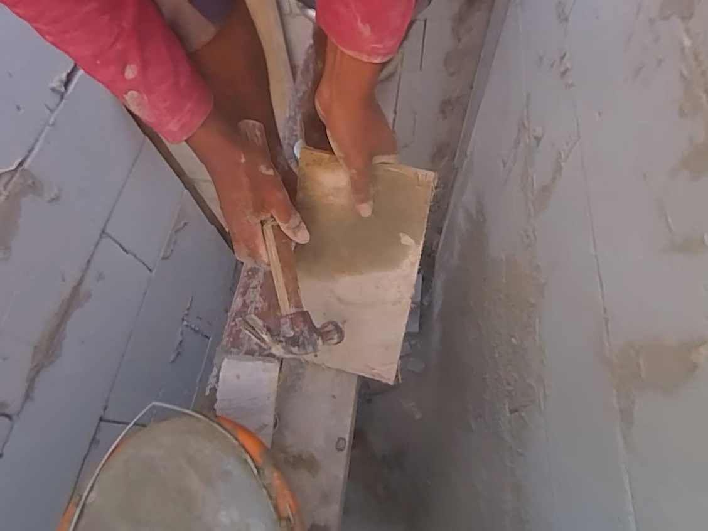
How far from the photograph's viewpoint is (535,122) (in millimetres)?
794

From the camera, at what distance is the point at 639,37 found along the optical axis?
44.2 cm

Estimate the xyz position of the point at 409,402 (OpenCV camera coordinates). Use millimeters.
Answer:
(327, 807, 2318)

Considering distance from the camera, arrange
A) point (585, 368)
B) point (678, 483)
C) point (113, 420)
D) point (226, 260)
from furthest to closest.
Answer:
point (226, 260), point (113, 420), point (585, 368), point (678, 483)

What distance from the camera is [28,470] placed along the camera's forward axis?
668mm

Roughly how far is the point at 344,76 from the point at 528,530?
28.03 inches

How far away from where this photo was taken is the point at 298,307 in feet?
1.394

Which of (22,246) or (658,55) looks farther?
(22,246)

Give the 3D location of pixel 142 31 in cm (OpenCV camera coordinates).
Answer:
(-17.4, -19.2, 32.4)

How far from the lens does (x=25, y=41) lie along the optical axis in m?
0.594

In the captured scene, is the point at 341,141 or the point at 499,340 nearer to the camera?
the point at 341,141

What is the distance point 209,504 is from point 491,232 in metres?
0.939

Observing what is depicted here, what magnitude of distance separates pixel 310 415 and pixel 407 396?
6.254ft

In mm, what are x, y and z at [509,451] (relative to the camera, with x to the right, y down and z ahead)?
(296, 355, 750)

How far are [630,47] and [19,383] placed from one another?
0.982 m

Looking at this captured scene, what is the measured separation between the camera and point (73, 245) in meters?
0.715

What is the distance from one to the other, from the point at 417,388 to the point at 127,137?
2007 mm

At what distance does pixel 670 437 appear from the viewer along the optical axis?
1.090ft

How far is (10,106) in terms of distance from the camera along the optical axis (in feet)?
1.901

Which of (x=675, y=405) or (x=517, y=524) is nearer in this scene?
(x=675, y=405)

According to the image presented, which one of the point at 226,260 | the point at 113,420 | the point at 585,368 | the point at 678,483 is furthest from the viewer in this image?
the point at 226,260

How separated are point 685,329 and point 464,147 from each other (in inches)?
56.79

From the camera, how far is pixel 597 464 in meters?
0.442
